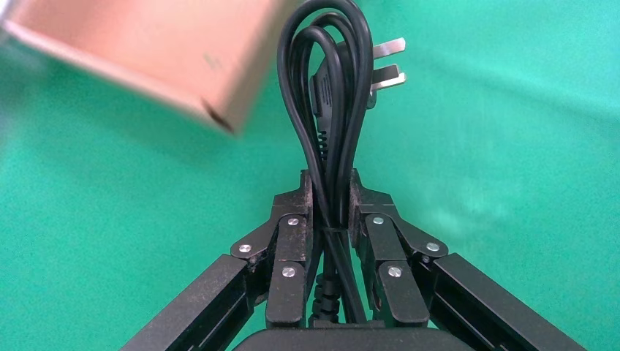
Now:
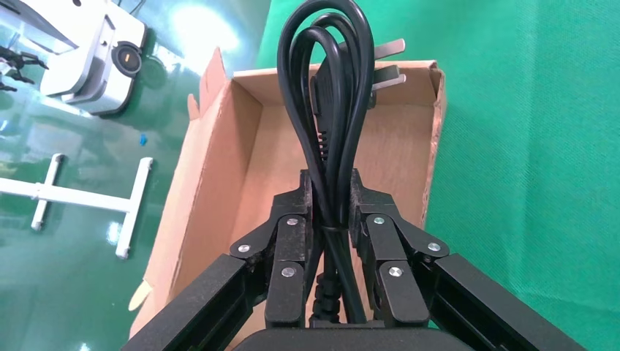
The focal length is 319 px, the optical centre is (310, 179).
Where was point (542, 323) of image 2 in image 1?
on the gripper
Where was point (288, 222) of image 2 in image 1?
on the gripper
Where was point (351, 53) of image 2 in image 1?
moved
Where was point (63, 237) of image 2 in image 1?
out of view
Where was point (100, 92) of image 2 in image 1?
out of view
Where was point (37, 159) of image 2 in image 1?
out of view
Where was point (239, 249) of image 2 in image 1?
on the gripper
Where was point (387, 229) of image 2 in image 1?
on the gripper
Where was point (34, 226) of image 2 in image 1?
out of view
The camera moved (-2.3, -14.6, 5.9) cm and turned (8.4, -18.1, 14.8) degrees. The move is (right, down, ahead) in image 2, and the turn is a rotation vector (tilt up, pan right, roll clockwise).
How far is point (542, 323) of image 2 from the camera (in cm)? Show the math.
In image 1: it moves with the camera, so can't triangulate
Estimated depth ≈ 7.9 cm
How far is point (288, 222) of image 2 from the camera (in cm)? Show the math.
In image 1: it moves with the camera, so can't triangulate
Estimated depth ≈ 12.0 cm
